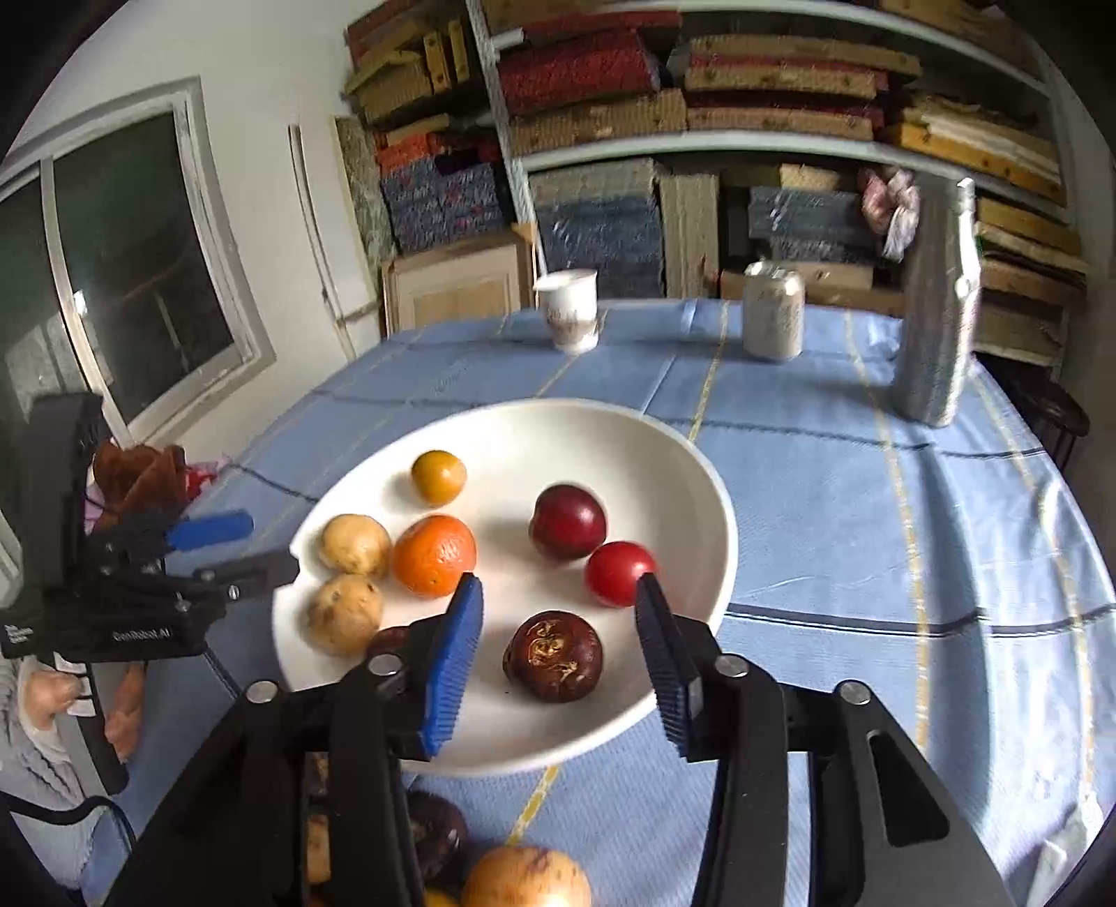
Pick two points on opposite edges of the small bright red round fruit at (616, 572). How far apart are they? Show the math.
True size ≈ 3.1 cm
Edge pixels: (598, 599), (637, 544)
Size in the image = √((637 - 598)² + (599 - 544)²) = 67 px
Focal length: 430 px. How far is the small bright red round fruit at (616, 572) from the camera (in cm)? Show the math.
Depth = focal length · true size / size in the image = 430 · 3.1 / 67 = 19.9 cm
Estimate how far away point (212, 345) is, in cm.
101.7
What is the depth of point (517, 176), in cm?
112.8
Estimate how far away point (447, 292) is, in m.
1.350
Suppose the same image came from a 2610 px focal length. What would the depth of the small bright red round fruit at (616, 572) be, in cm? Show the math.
Depth = focal length · true size / size in the image = 2610 · 3.1 / 67 = 120.8 cm
